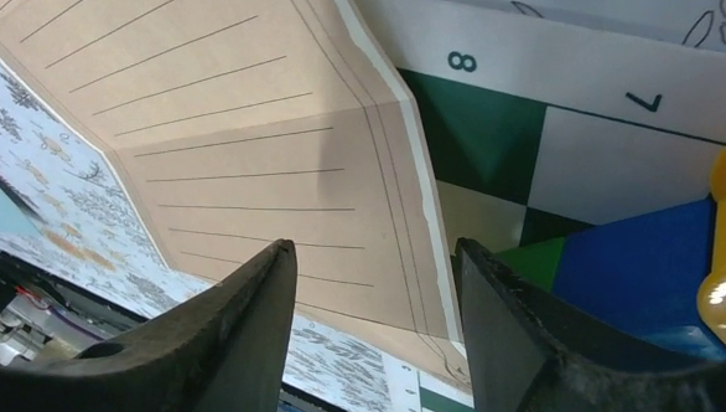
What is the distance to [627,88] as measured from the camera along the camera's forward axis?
0.338ft

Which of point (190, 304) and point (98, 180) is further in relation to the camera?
point (98, 180)

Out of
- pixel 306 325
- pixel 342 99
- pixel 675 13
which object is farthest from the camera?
pixel 306 325

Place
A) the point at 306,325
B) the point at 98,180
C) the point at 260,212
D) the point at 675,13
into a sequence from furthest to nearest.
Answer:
1. the point at 306,325
2. the point at 98,180
3. the point at 260,212
4. the point at 675,13

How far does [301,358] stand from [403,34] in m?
0.300

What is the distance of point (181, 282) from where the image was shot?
0.364m

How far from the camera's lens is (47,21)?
0.594 feet

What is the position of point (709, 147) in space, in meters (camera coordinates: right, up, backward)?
(0.070, 0.012, -0.105)

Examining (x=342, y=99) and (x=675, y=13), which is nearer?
(x=675, y=13)

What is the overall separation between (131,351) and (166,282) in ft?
1.070

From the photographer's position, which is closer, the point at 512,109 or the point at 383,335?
the point at 512,109

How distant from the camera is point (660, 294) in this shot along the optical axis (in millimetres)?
110

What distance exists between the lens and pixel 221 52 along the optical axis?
15.2cm

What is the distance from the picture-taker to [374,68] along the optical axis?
12.8 cm

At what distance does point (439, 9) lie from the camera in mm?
109

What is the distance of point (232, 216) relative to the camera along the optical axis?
237 mm

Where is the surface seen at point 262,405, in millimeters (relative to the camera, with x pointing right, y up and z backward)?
(-20, -39, -108)

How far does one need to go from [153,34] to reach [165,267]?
0.741 ft

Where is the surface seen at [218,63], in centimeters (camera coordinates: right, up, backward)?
(-4.2, 4.2, -15.6)

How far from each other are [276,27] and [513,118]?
0.063m

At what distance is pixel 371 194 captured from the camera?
0.172 meters

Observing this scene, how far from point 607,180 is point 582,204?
0.012 meters
